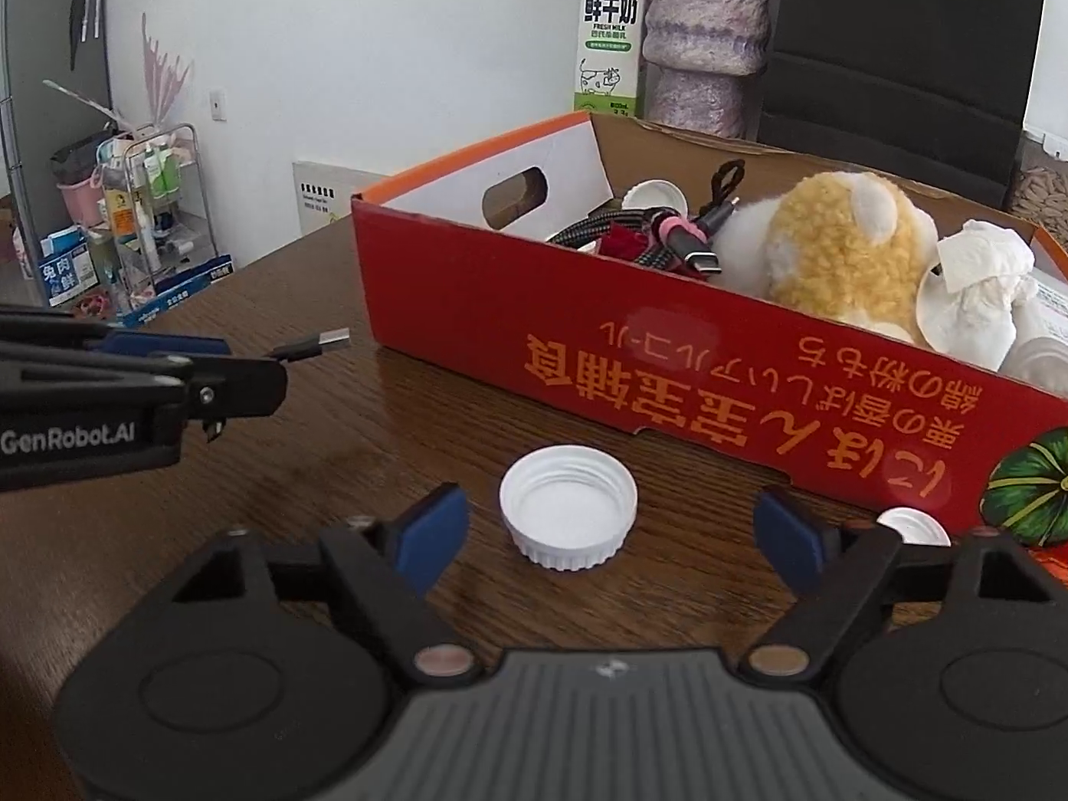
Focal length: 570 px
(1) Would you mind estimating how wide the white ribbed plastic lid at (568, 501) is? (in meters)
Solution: 0.040 meters.
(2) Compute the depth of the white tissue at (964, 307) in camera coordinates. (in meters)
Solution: 0.162 meters.
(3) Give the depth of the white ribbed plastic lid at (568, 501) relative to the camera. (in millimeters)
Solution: 170 millimeters.
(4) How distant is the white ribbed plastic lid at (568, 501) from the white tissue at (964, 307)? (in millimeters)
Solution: 143 millimeters.
